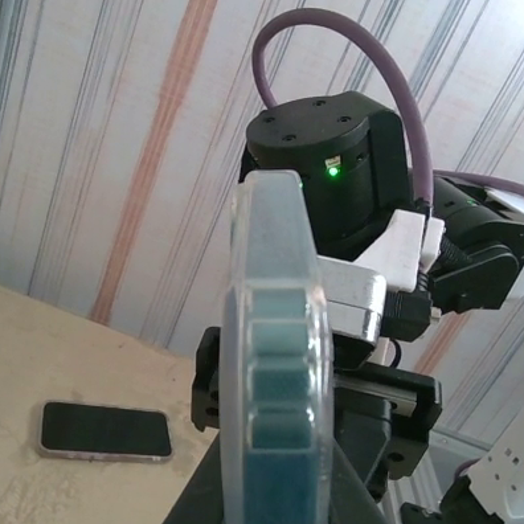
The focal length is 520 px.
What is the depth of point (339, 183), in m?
0.233
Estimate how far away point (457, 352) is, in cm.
83.5
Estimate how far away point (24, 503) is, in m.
0.485
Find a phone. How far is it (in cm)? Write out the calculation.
Location: (76, 432)
Edges: (40, 427), (169, 440)
Apparent span = √((169 - 40)² + (440 - 427)²) = 130 px
Physical span ≈ 14.5 cm
Distance = focal length × physical span / apparent span = 520 × 14.5 / 130 = 58.0 cm
